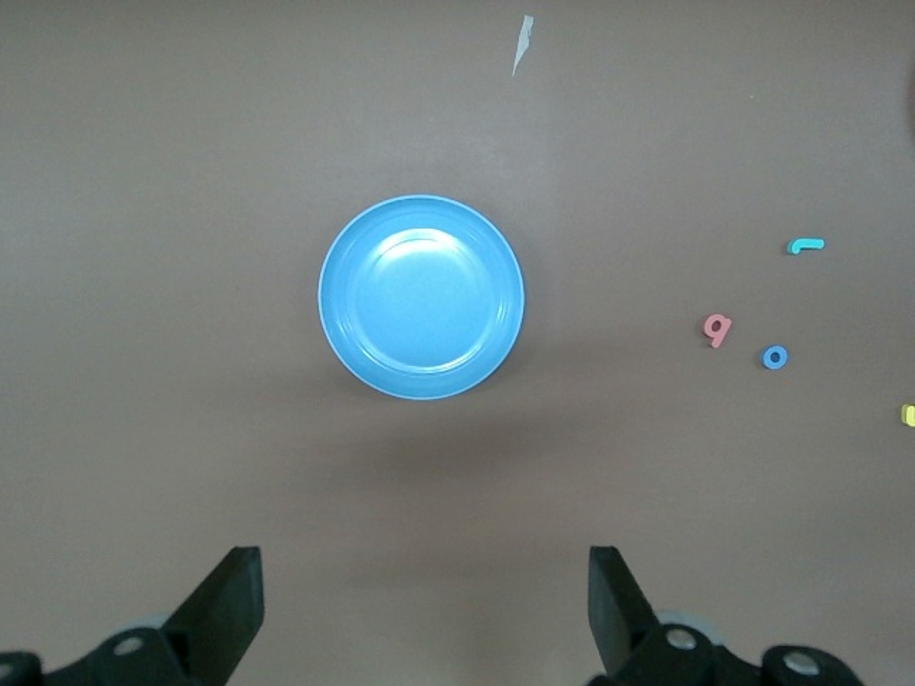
Q: width of the blue plate @ (421, 289)? (Unit: inches)
A: The blue plate @ (421, 289) measures 7.7 inches across.
Q: From this vantage point, how far off is the blue plate @ (421, 289)? (Unit: inches)
A: From where the picture was taken, the blue plate @ (421, 289) is about 21.6 inches away.
